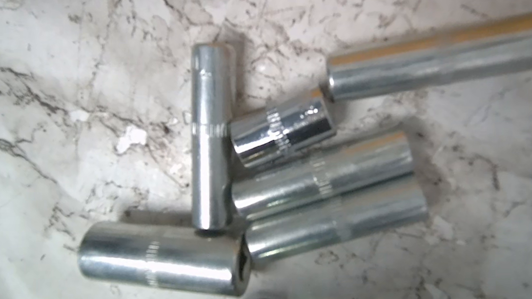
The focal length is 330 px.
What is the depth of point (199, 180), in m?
0.093
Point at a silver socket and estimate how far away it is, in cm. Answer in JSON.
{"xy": [375, 159], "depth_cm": 8.2}
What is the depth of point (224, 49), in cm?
8.6
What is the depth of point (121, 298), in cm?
11.5
